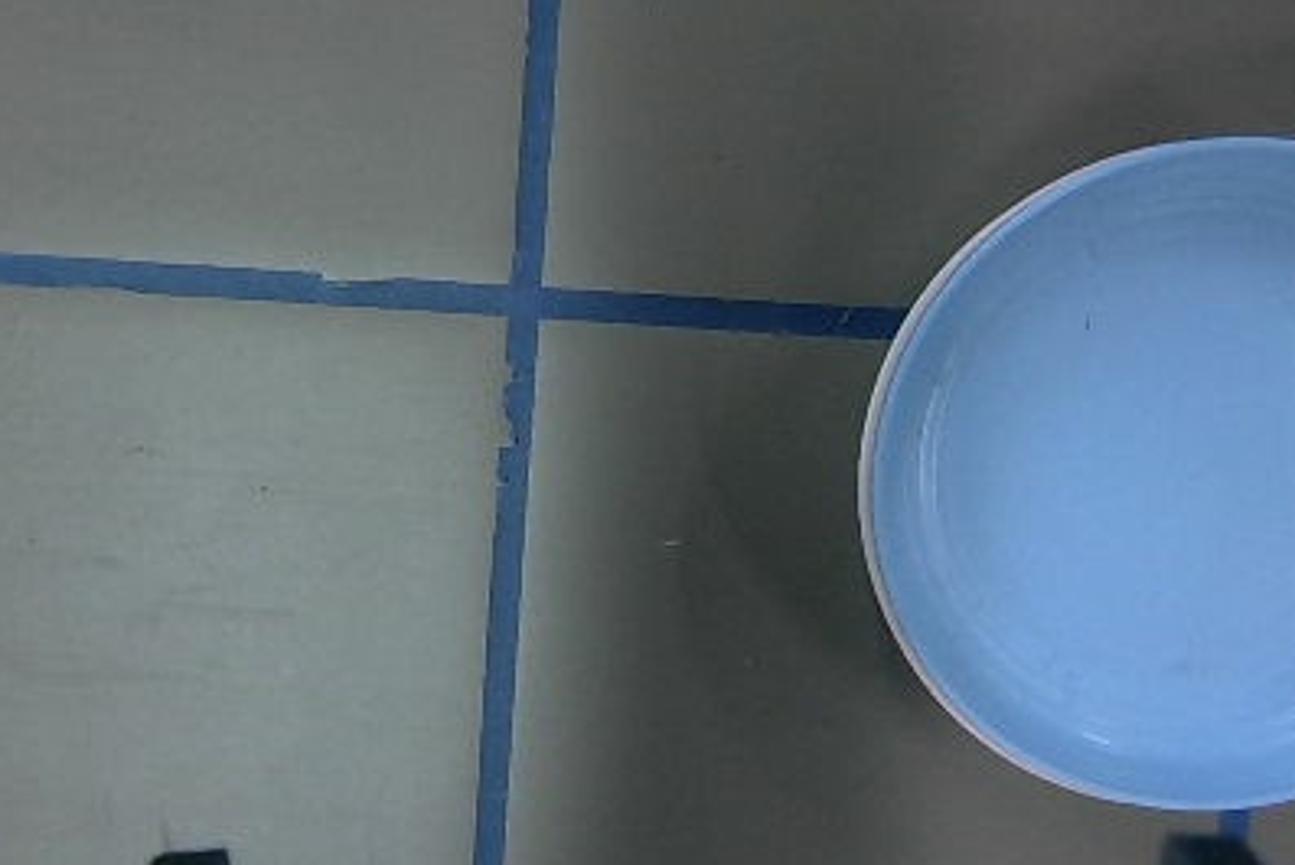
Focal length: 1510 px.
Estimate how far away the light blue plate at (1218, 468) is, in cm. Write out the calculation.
True span ≈ 20.3 cm
Opposite edges: (1190, 145), (1245, 806)
Span in pixels = √((1245 - 1190)² + (806 - 145)²) = 663 px
Depth = focal length · true span / span in pixels = 1510 · 20.3 / 663 = 46.2 cm
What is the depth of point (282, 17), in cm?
47.3
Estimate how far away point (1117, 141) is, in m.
0.476
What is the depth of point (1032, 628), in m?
0.480
